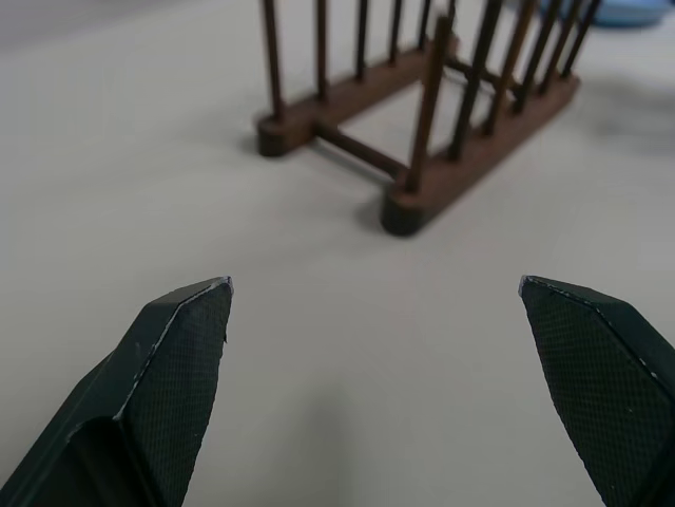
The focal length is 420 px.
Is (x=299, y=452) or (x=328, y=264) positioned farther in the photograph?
(x=328, y=264)

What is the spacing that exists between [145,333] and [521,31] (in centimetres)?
21.5

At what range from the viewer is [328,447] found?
0.124 metres

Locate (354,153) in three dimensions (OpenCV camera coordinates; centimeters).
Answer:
(0.9, -5.6, 22.8)

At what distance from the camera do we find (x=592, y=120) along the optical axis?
0.944 ft

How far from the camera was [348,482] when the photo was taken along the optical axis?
11.8 centimetres

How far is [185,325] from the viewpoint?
0.075 metres

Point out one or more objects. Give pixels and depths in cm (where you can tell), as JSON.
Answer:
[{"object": "wooden dish rack", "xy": [421, 137], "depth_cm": 18.1}, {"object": "blue plate", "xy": [622, 12]}]

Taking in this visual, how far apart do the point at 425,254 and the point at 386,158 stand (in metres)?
0.058

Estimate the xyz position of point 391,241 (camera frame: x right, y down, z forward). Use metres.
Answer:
(0.025, -0.007, 0.196)

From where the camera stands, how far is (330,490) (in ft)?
0.378

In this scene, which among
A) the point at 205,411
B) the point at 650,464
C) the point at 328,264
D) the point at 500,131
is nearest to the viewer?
the point at 650,464

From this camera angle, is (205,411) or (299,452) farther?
(299,452)

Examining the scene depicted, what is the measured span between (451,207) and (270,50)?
0.119 m

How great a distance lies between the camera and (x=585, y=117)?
29.0 cm

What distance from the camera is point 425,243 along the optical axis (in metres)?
0.197

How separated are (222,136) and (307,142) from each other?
0.051 m

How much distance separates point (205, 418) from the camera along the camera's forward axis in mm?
83
